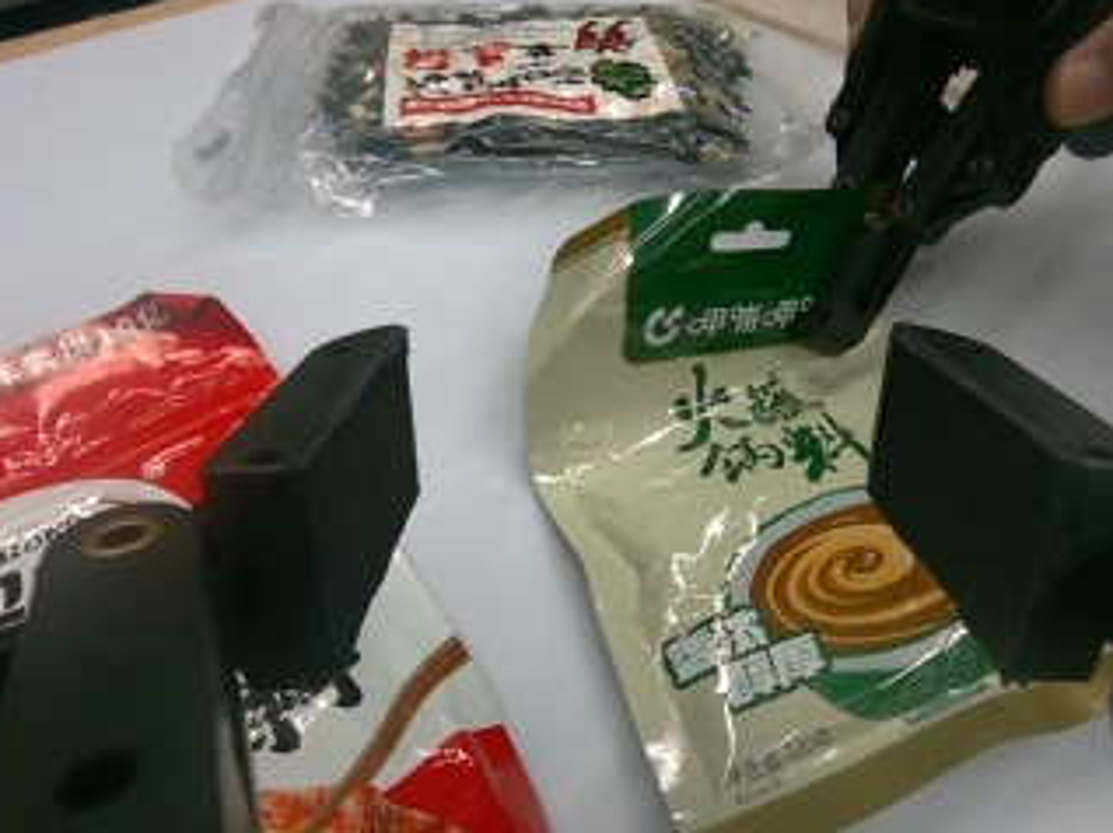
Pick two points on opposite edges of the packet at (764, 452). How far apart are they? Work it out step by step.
True size ≈ 15.5 cm
Opposite edges: (654, 199), (912, 789)
Size in pixels = sqrt((912 - 654)^2 + (789 - 199)^2) = 644 px
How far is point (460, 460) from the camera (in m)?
0.213
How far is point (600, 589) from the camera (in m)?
0.186
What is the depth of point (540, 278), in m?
0.268
